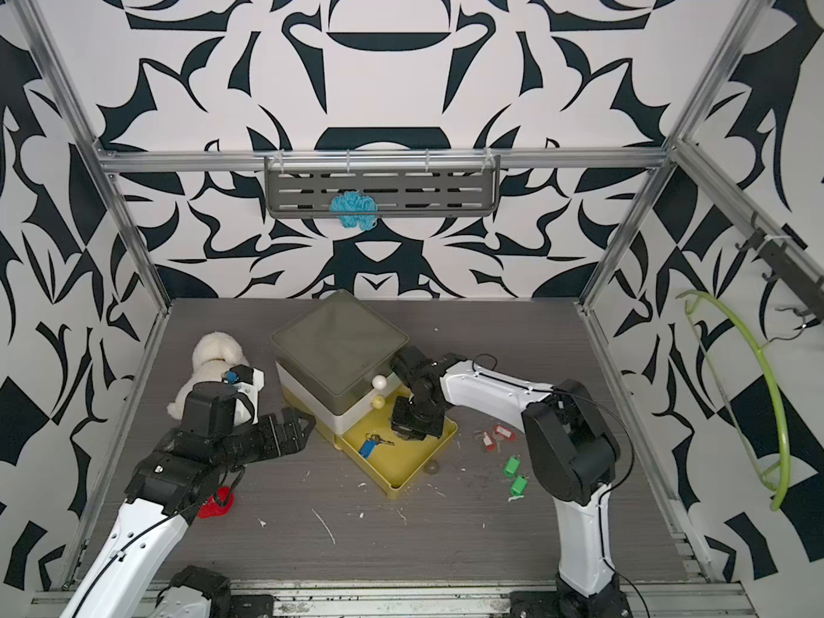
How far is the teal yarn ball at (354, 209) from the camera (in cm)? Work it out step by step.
Edges: (328, 209), (379, 209)
Physical size ≈ 10.7 cm
Apparent size = 379 − 328 = 51 px
Focal length ≈ 450 px
Distance from the camera = focal length × physical size ÷ apparent size = 450 × 10.7 ÷ 51 = 94.4 cm
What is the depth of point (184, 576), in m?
0.662
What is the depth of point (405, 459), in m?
0.917
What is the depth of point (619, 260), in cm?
113.8
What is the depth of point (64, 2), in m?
0.747
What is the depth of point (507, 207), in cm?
105.6
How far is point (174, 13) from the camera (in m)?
0.750
